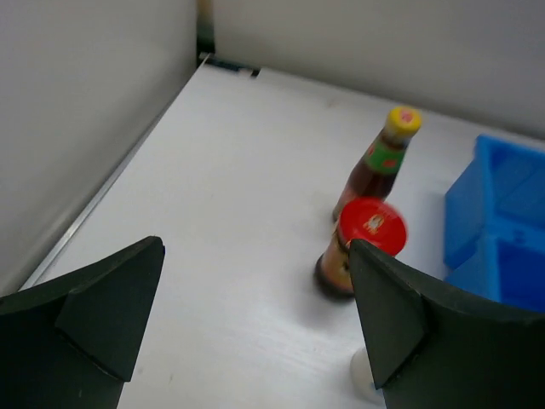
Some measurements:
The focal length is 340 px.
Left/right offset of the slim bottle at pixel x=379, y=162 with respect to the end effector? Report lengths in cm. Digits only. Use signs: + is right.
+12.4
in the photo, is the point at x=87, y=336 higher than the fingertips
no
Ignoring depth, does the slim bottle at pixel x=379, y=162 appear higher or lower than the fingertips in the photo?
higher
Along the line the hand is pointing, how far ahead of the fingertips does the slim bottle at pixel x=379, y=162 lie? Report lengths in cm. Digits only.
18.1
